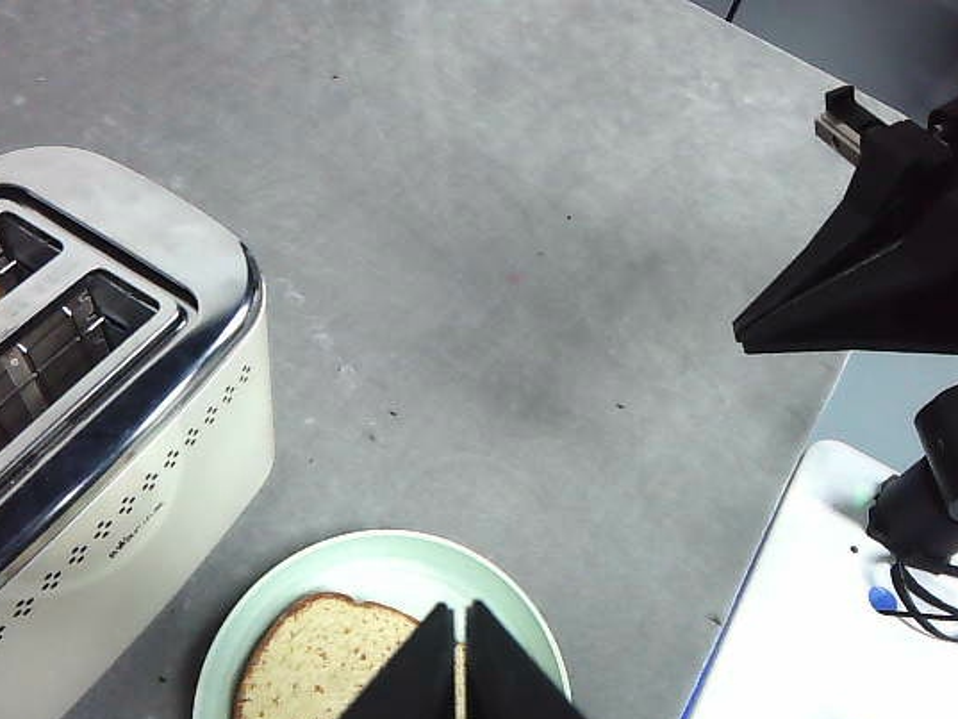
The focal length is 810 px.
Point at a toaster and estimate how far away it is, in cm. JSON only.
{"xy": [74, 516], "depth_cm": 30.7}
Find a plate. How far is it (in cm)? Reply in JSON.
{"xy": [393, 553], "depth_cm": 50.0}
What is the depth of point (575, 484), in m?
0.553
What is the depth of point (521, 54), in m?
0.797
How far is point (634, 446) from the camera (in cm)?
57.8
